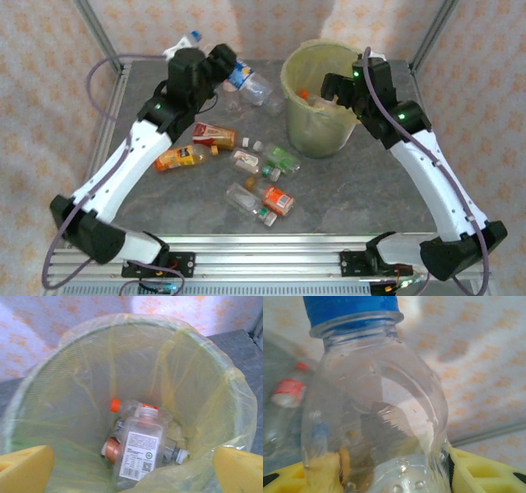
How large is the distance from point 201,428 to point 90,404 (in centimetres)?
20.8

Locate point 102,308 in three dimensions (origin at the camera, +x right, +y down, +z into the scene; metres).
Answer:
(-0.088, -0.238, 0.450)

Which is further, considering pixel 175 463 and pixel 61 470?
pixel 175 463

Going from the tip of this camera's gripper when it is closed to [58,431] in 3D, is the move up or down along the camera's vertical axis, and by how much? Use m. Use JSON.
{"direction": "down", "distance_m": 0.022}

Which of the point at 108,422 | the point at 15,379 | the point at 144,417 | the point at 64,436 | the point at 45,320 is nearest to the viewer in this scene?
the point at 64,436

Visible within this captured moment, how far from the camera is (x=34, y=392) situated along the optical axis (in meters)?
0.216

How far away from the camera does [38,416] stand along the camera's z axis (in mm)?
209

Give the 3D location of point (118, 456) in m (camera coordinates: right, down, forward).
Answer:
(-0.027, 0.122, 0.305)

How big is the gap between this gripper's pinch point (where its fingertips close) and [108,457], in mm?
299

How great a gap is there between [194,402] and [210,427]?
0.078 metres

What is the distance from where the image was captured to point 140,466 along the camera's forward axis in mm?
293

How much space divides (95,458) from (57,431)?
132 mm

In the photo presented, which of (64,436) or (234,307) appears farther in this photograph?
(234,307)

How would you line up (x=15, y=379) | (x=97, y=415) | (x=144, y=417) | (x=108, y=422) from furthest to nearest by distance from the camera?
(x=15, y=379) > (x=108, y=422) > (x=97, y=415) > (x=144, y=417)

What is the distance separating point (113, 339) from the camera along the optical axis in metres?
0.245

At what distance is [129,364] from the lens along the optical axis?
0.292 m

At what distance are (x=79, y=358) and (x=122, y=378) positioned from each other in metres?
0.103

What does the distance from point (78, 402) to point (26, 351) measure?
409mm

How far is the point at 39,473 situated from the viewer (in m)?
0.081

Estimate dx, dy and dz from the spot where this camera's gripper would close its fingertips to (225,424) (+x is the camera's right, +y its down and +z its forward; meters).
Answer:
(0.090, -0.005, 0.062)

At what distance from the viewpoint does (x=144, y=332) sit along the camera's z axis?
23.4 cm

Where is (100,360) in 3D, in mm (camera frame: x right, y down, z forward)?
(-54, -55, 270)

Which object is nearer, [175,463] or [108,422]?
[175,463]

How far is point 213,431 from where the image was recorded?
0.620 ft

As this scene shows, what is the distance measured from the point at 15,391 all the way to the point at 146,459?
1.981 ft

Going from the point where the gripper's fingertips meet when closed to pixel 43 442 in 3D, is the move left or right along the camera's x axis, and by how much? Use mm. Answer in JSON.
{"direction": "left", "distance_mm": 119}

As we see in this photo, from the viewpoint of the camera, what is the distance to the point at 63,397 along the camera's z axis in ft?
0.829
